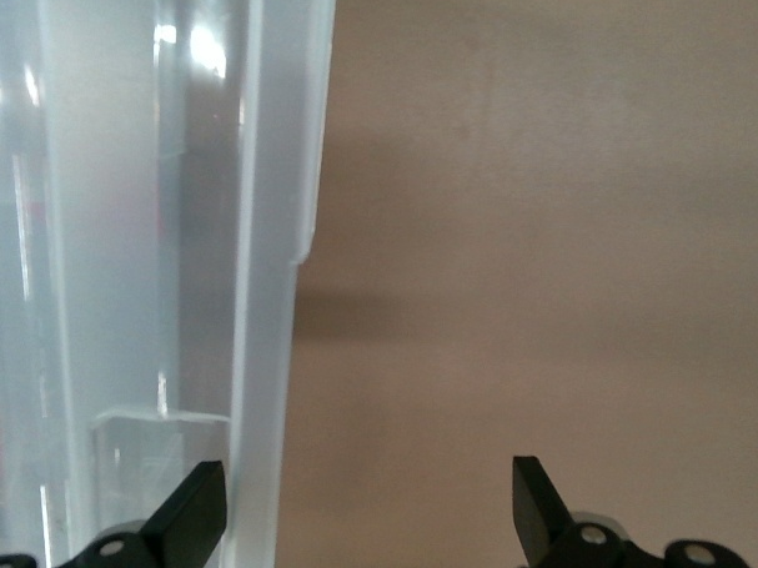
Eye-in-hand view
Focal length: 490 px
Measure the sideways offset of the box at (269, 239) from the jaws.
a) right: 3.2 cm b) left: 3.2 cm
b

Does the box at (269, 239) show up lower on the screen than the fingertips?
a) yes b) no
b

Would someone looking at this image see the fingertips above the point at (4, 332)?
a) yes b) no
b

